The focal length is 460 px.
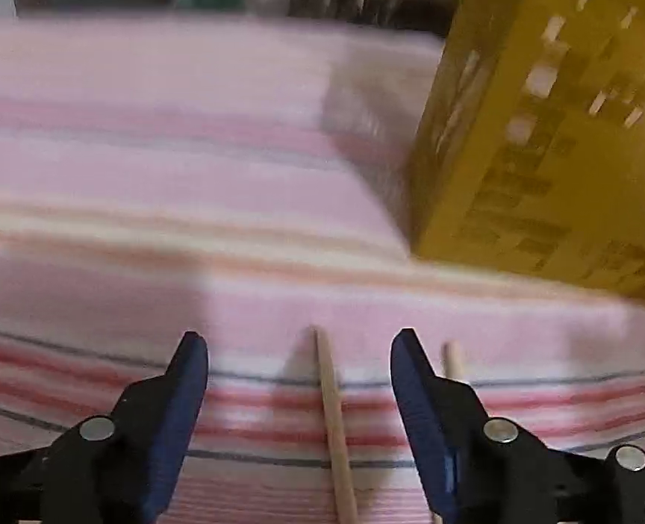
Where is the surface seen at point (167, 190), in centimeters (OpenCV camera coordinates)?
(-7.1, -3.3, 20.3)

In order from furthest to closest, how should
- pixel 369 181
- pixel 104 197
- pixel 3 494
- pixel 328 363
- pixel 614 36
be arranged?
pixel 369 181
pixel 104 197
pixel 328 363
pixel 614 36
pixel 3 494

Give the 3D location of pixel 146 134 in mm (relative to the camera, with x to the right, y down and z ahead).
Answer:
(-92, -66, 222)

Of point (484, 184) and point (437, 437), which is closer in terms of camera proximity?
point (437, 437)

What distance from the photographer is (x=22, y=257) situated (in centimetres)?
16.6

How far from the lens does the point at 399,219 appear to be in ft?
0.720

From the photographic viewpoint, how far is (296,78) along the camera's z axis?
0.907 feet

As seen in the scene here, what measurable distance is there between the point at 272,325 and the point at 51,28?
29.7 cm

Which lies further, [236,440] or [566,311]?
[566,311]

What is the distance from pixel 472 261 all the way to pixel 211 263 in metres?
0.116

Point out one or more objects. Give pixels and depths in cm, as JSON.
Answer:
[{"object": "loose chopstick", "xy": [340, 490], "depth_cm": 14.1}, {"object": "striped tablecloth", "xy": [14, 172], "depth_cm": 19.1}]

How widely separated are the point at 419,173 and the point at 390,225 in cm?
2.8

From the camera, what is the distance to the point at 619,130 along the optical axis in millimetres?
142

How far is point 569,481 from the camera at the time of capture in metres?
0.070

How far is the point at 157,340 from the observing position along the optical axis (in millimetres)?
161

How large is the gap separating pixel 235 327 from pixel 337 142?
0.405 ft

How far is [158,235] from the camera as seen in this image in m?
0.187

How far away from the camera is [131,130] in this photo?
0.223 metres
